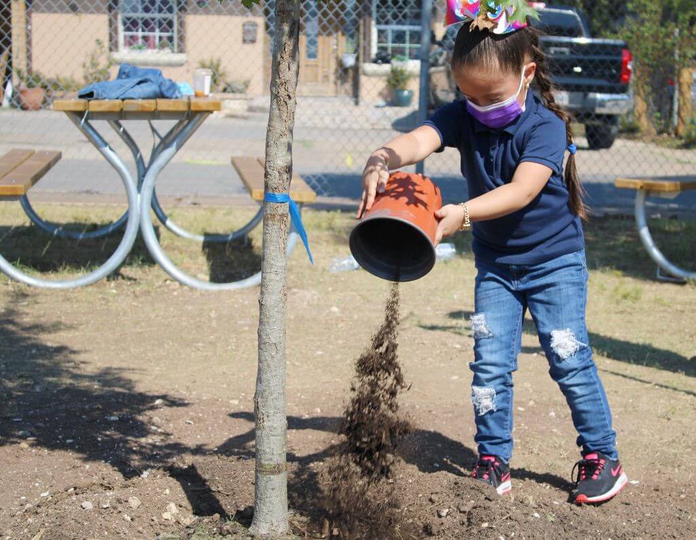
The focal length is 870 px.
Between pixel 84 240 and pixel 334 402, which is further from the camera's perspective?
pixel 84 240

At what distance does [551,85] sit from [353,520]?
4.90 feet

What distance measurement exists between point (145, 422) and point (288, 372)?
0.89m

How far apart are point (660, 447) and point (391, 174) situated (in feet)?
5.61

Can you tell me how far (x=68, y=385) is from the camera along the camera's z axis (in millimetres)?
3793

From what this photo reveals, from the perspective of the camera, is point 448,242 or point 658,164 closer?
point 448,242

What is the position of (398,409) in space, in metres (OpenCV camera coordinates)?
(0.19, 0.52, 3.25)

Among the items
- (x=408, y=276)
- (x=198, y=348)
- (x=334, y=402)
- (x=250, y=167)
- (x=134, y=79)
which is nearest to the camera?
(x=408, y=276)

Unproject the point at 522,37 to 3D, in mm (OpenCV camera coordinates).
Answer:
(518, -692, 2594)

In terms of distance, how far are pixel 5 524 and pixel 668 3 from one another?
1520cm

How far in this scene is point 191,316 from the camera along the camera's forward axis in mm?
4973

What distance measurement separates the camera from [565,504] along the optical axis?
2877 millimetres

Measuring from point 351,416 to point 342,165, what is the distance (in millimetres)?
8928

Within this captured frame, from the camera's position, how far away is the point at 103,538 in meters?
2.46

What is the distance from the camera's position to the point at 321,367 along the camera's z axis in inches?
167

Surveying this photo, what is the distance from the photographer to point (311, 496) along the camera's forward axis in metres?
2.83

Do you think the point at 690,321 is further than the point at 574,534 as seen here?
Yes

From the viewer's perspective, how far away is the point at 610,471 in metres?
2.91

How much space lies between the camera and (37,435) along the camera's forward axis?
3.18m

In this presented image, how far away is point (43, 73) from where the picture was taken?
19797 millimetres

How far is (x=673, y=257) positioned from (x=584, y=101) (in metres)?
7.27

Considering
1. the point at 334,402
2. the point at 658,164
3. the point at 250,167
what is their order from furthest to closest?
1. the point at 658,164
2. the point at 250,167
3. the point at 334,402

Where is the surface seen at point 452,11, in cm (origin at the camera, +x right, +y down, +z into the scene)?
(31, -76, 258)
